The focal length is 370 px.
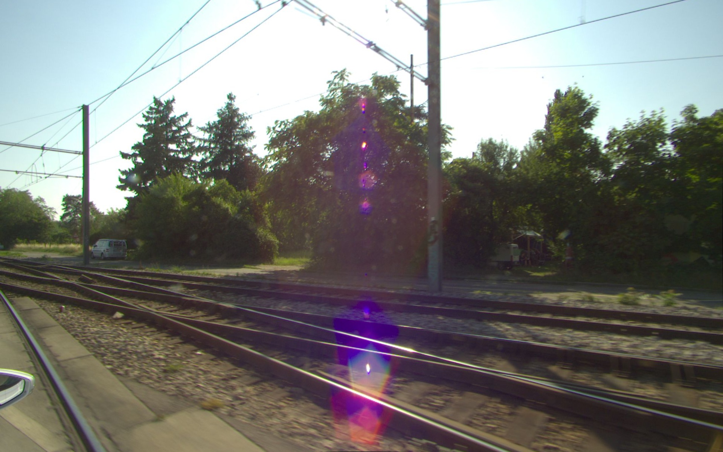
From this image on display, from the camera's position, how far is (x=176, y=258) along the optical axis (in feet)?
103

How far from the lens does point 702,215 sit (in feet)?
49.1

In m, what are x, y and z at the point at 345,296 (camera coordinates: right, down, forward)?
(-0.48, 1.84, 11.14)

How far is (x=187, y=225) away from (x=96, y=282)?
1521 centimetres

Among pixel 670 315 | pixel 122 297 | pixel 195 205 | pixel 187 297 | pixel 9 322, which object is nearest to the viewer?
pixel 9 322

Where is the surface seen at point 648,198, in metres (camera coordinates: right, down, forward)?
(11.44, -1.33, 14.78)

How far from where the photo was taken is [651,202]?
14456mm

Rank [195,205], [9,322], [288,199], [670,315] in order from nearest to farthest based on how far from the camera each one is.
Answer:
[9,322]
[670,315]
[288,199]
[195,205]

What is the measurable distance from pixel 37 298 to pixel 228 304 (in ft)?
17.6

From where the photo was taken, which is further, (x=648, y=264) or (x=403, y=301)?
(x=648, y=264)

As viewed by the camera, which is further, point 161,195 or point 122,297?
point 161,195

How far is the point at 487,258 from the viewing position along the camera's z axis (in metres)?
20.4

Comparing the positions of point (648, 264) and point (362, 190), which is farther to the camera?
point (362, 190)

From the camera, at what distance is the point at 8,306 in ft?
28.5

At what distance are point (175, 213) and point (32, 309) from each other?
23.0 m

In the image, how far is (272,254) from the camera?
28300mm

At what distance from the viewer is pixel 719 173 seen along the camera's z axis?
13180 millimetres

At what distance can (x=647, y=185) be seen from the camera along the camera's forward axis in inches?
583

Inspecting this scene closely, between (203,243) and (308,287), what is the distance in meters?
20.0

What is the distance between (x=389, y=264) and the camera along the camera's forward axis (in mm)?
19622

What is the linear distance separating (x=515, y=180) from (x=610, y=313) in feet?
36.8

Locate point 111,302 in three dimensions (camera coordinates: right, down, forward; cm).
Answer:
(-666, 178, 983)

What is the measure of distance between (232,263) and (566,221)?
20.5m
